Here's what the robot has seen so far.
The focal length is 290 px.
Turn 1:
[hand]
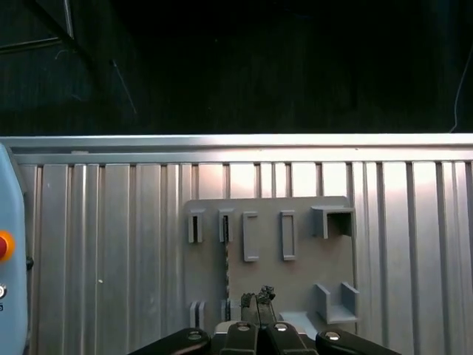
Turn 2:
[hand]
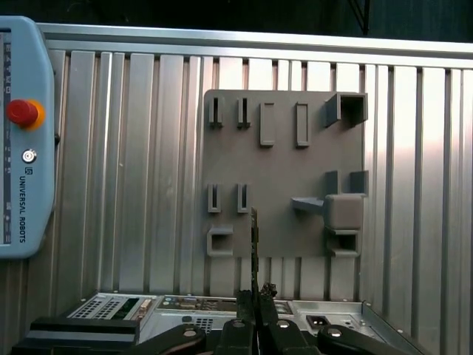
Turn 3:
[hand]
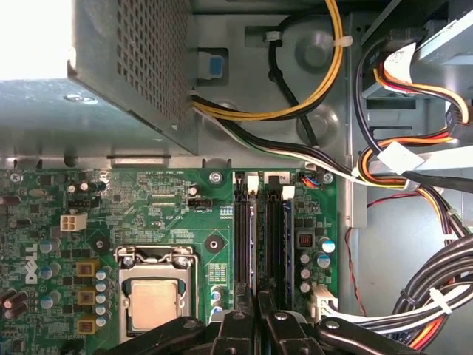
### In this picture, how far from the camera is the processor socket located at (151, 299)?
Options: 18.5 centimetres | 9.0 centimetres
18.5 centimetres

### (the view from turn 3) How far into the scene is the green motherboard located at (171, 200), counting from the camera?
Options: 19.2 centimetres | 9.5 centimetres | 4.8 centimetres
19.2 centimetres

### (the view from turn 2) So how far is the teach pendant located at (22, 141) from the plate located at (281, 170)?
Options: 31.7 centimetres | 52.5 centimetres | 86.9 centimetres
31.7 centimetres

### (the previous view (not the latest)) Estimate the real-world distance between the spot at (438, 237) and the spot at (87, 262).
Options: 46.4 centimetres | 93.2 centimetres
46.4 centimetres

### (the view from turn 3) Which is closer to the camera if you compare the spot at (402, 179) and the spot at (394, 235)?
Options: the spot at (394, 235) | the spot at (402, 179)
the spot at (402, 179)

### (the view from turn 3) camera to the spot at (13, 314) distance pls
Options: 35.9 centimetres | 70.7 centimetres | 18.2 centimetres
18.2 centimetres

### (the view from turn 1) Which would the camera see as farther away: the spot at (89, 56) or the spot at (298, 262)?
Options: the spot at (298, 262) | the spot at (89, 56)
the spot at (89, 56)

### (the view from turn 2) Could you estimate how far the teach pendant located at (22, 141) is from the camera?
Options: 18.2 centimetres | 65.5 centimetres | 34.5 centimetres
34.5 centimetres

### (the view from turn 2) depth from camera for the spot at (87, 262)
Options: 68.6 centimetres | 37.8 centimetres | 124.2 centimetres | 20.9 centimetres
37.8 centimetres

